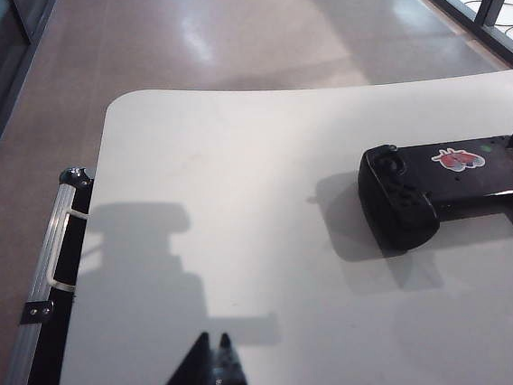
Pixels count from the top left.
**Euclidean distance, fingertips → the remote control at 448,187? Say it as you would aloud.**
fourteen inches

